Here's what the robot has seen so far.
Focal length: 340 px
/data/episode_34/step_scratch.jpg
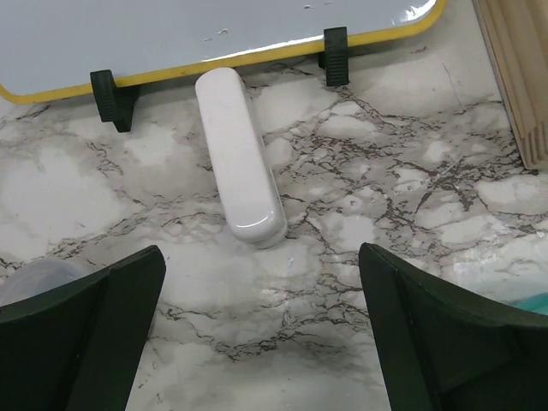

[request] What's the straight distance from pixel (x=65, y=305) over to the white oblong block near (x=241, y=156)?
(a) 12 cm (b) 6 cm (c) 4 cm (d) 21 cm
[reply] a
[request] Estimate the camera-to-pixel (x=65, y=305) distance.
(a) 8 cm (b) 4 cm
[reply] a
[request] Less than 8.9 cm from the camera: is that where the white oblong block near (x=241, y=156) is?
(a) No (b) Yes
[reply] a
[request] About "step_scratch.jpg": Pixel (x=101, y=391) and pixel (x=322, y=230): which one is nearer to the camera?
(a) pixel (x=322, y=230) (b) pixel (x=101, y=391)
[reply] b
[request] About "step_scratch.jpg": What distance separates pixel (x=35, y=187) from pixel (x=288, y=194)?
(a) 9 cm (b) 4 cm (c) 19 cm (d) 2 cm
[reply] c
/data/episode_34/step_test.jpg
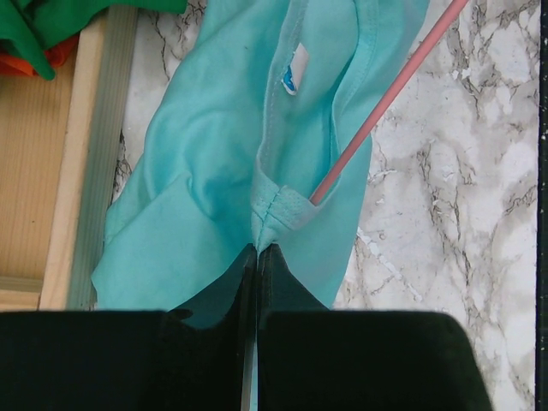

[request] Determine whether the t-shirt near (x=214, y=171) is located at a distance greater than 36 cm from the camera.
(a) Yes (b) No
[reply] b
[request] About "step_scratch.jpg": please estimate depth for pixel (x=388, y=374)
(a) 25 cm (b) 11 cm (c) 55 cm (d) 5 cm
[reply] b
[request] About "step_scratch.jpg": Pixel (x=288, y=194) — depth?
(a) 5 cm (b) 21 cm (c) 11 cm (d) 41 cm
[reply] b
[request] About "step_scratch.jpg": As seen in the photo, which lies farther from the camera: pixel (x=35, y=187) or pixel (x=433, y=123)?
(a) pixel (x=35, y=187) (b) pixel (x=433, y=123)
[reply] a
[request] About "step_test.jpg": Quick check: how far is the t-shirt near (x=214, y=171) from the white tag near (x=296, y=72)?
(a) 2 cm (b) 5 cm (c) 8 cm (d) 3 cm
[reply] c
